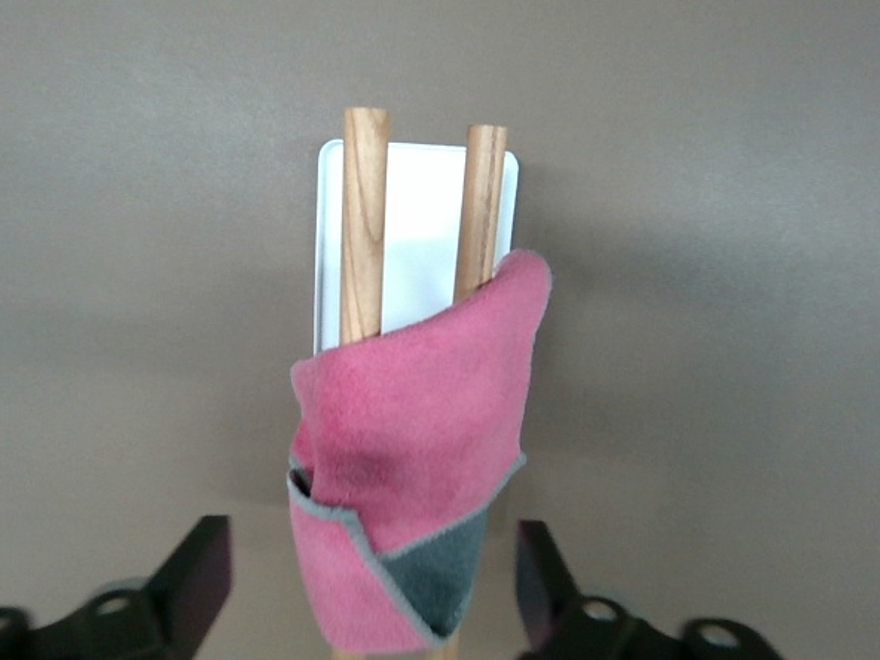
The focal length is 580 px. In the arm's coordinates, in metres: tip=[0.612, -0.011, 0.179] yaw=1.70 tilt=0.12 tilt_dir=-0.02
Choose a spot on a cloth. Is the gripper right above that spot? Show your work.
Cloth: pixel (406, 445)
Spot straight below the gripper: (383, 481)
Error right in the picture ≈ 0.010 m
Error up in the picture ≈ 0.012 m
Picture right, in the arm's axes = (cos(yaw), sin(yaw)) = (cos(1.70), sin(1.70)) = (-0.129, 0.992)
Picture up, in the arm's axes = (-sin(yaw), cos(yaw)) = (-0.992, -0.129)
Move = error right × picture right + error up × picture up = 0.010 × (-0.129, 0.992) + 0.012 × (-0.992, -0.129) = (-0.013, 0.008) m
New position = tip + move = (0.612, -0.011) + (-0.013, 0.008) = (0.599, -0.003) m
Distance to move = √((-0.013)² + 0.008²) = 0.015 m
Lined up (within 0.02 m)? 0.015 < 0.02, so yes
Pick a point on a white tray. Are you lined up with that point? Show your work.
White tray: pixel (425, 173)
Spot straight below the gripper: (383, 481)
Error right in the picture ≈ 0.019 m
Error up in the picture ≈ 0.118 m
Picture right, in the arm's axes = (cos(yaw), sin(yaw)) = (cos(1.70), sin(1.70)) = (-0.129, 0.992)
Picture up, in the arm's axes = (-sin(yaw), cos(yaw)) = (-0.992, -0.129)
Move = error right × picture right + error up × picture up = 0.019 × (-0.129, 0.992) + 0.118 × (-0.992, -0.129) = (-0.120, 0.004) m
New position = tip + move = (0.612, -0.011) + (-0.120, 0.004) = (0.492, -0.007) m
Distance to move = √((-0.120)² + 0.004²) = 0.120 m
Lined up (within 0.02 m)? 0.120 ≥ 0.02, so no
